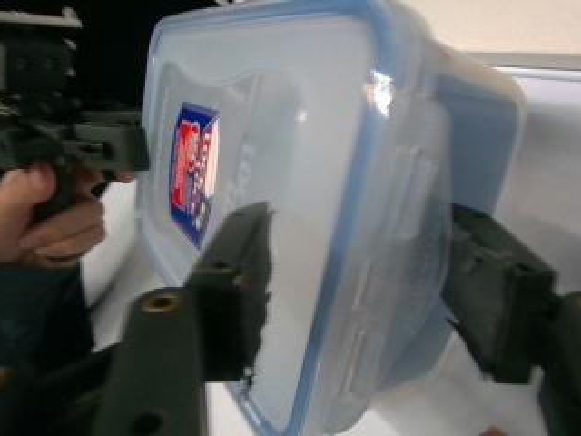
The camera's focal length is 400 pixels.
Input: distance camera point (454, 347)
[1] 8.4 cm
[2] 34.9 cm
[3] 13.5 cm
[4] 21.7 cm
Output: 3
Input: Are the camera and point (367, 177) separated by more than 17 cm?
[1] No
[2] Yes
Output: 1
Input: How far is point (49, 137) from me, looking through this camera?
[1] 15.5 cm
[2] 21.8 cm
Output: 2
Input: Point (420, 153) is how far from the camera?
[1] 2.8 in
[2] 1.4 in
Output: 1
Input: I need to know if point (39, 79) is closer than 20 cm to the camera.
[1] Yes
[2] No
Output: 2
